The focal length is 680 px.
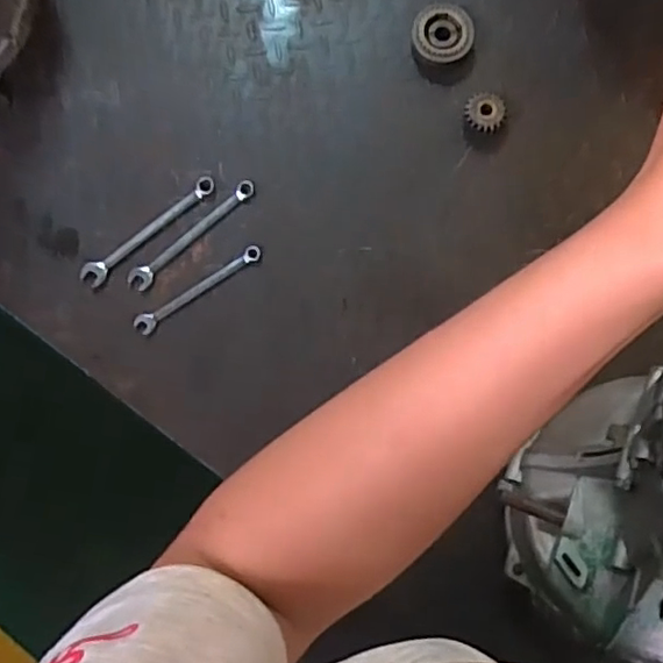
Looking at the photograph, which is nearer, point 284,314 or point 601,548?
point 601,548

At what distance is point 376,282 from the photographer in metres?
0.759

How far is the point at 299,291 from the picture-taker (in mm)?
754

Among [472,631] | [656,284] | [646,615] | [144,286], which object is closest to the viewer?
[656,284]

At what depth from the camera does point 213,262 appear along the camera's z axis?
763mm

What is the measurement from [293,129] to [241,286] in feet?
0.627

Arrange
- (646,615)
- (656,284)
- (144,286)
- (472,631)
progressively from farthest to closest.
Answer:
1. (144,286)
2. (472,631)
3. (646,615)
4. (656,284)

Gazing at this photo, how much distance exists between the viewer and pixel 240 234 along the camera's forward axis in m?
0.765

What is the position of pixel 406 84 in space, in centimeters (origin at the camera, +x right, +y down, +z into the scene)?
(8.6, -28.5, 78.6)

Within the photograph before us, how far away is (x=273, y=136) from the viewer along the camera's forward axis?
78.0 cm

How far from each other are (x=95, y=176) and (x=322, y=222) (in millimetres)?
258

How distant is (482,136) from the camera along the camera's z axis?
2.518 feet

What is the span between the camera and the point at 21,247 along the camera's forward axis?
2.480 ft

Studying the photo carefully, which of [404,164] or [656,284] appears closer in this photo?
[656,284]

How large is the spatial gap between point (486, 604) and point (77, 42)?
76.8 cm

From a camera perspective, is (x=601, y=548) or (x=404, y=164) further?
(x=404, y=164)

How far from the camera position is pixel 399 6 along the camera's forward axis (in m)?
0.800

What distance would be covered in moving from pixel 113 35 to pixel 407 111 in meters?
0.355

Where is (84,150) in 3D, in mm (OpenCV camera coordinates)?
(-279, -204, 781)

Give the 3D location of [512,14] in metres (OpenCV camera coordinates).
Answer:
(0.210, -0.367, 0.787)

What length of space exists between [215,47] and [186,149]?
0.431 feet

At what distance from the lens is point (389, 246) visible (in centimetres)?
76.5

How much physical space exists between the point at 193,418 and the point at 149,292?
146mm
